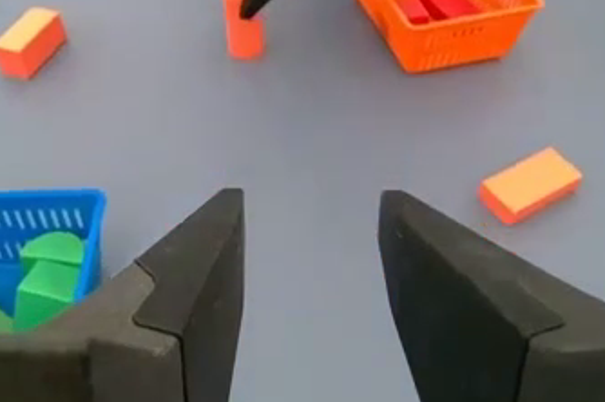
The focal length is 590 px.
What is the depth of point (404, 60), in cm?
46.8
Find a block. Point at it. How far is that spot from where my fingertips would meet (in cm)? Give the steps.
Where the fingertips would meet: pixel (314, 222), depth ≈ 11.0 cm
Block: pixel (538, 180), depth ≈ 37.4 cm
Ahead = object depth - fingertip depth = 37.4 - 11.0 = 26.4 cm
Right of the fingertips ≈ 16.8 cm
Down from the fingertips ≈ 2.0 cm
Distance = √(ahead² + right² + down²) = √(26.4² + 16.8² + 2.0²) = 31.4 cm
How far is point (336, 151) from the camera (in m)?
0.423
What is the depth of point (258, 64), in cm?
49.9
